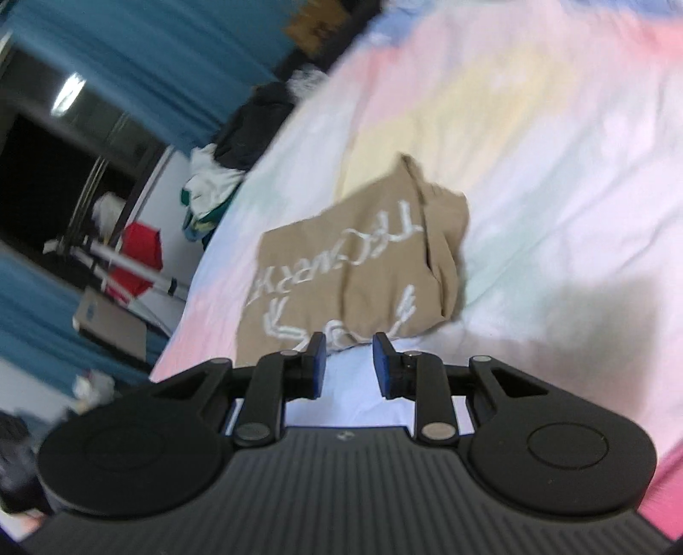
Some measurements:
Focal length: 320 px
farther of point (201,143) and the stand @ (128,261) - point (201,143)
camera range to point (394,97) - 40 cm
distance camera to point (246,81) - 126 cm
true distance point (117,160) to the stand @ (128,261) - 78 cm
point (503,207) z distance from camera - 23 cm
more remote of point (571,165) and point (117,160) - point (117,160)
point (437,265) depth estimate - 23 cm
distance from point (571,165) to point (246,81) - 148 cm
